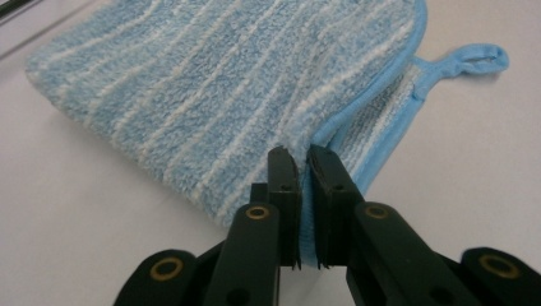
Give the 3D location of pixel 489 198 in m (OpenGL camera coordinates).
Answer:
(0.106, -0.022, -0.133)

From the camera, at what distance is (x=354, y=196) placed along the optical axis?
0.07m

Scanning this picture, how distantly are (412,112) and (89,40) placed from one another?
151 mm

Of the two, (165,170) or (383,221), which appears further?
(165,170)

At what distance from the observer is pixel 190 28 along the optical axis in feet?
0.39

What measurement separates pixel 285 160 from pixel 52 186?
0.11 metres

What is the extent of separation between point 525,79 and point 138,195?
219 mm

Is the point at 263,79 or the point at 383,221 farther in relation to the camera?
the point at 263,79

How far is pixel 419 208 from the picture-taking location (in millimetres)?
130

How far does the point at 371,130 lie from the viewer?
4.75 inches

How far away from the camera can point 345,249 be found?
0.240 feet

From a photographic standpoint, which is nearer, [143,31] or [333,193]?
[333,193]

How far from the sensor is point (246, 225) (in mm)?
62

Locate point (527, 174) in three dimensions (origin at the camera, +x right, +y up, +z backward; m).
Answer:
(0.129, -0.010, -0.138)

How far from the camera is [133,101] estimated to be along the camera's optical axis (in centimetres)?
9.9

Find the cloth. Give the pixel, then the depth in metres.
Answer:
(217,96), 0.103 metres

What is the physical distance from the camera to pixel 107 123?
0.10 meters

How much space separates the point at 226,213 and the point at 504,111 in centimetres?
16.0
